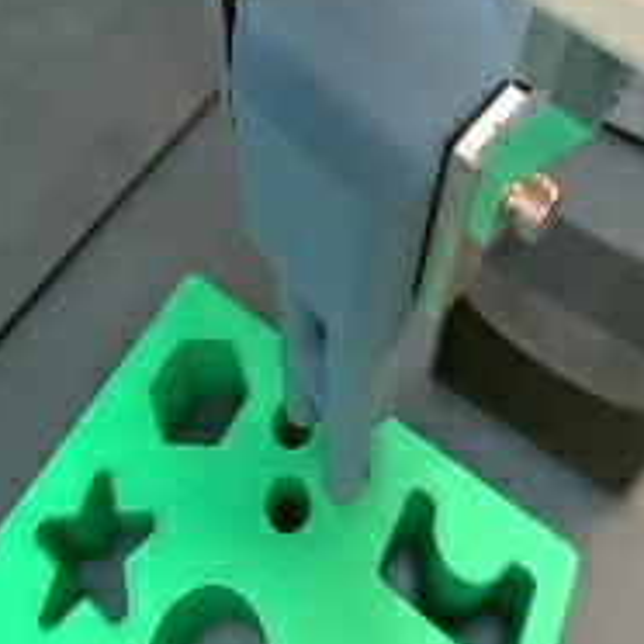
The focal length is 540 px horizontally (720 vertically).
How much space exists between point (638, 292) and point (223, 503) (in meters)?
0.287

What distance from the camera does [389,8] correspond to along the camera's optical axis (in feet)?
0.439

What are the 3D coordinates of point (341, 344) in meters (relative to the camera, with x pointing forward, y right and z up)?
(0.158, 0.005, -0.005)

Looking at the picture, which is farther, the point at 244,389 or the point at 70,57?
the point at 70,57

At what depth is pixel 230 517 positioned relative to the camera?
25.3cm

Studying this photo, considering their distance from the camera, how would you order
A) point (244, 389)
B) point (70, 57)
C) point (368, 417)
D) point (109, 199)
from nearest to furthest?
point (368, 417), point (244, 389), point (70, 57), point (109, 199)

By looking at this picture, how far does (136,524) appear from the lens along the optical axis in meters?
0.261

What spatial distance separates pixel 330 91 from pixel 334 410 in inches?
3.49

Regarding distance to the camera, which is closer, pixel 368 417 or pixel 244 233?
pixel 368 417

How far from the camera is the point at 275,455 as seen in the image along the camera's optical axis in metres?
0.266

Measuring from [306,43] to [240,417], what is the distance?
0.572ft

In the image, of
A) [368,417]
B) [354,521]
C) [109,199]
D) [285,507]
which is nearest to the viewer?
[368,417]

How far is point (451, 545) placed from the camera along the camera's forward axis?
24.8cm

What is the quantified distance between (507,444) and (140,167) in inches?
12.04

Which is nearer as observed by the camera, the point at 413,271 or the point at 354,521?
the point at 413,271

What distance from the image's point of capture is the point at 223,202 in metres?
0.411

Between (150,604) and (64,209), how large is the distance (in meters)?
0.233

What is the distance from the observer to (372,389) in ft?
0.568

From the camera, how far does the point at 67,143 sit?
372mm

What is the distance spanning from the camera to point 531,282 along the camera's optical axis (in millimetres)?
363

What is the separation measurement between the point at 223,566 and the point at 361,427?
0.094 meters

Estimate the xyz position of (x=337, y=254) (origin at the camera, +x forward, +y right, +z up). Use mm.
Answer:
(133, 4, 12)

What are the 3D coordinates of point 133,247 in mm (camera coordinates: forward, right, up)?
(391, -138, 41)
